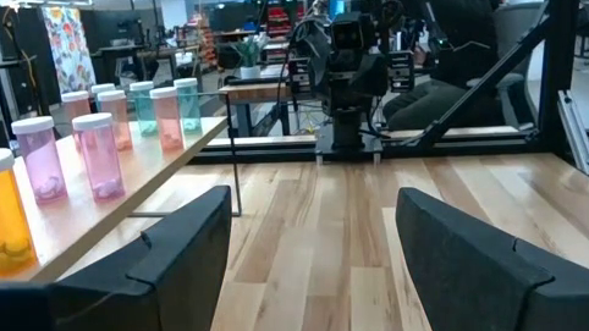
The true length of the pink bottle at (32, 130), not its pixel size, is 59 mm.
